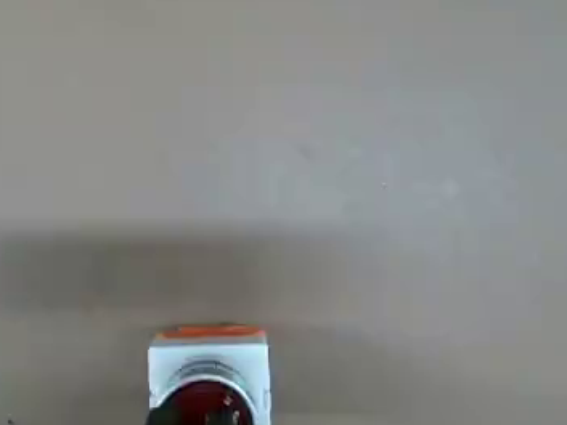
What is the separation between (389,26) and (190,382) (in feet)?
0.50

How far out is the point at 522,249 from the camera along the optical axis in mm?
240

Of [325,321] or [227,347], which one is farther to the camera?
[325,321]

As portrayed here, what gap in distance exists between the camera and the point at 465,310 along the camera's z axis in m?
0.24

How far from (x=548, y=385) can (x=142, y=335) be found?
6.07 inches

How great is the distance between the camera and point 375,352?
0.24 meters

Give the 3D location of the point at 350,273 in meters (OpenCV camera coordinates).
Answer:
(0.025, 0.023, 0.238)

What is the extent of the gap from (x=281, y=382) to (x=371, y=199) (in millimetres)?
77

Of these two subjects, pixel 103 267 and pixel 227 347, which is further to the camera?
pixel 103 267

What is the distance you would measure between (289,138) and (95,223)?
0.08 metres

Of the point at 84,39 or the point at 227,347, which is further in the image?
the point at 84,39

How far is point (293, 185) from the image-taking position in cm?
23.8

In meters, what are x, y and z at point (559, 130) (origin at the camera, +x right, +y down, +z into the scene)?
(0.103, -0.031, 0.242)

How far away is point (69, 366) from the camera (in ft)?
0.77

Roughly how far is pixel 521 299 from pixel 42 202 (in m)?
0.19

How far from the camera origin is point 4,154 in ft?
0.77

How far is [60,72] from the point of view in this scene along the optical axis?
0.774 ft

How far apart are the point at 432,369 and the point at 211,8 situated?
0.16m

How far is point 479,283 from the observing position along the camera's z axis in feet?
0.79

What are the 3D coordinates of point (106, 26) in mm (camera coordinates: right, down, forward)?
(-69, -72, 237)

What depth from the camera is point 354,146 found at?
0.24m
